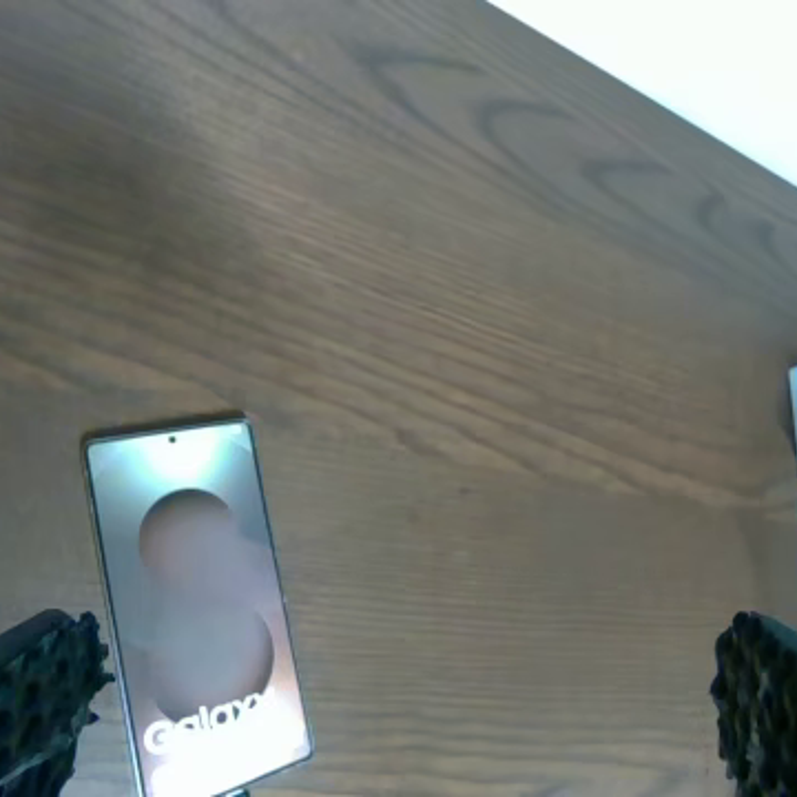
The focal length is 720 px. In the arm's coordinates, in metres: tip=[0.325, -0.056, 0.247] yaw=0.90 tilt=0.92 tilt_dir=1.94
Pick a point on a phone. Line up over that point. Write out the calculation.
Phone: at (211, 694)
Where the gripper would land: (73, 627)
Gap right in the picture ≈ 0.060 m
Gap up in the picture ≈ -0.028 m
Picture right, in the arm's axes = (cos(yaw), sin(yaw)) = (cos(0.90), sin(0.90)) = (0.622, 0.783)
Picture up, in the arm's axes = (-sin(yaw), cos(yaw)) = (-0.783, 0.622)
Move = gap right · picture right + gap up · picture up = 0.060 · (0.622, 0.783) + (-0.028) · (-0.783, 0.622) = (0.059, 0.030) m
New position = tip + move = (0.325, -0.056) + (0.059, 0.030) = (0.384, -0.026) m
Length of the move = √(0.059² + 0.030²) = 0.066 m
Lined up to begin with (within 0.02 m)? 0.066 ≥ 0.02, so no
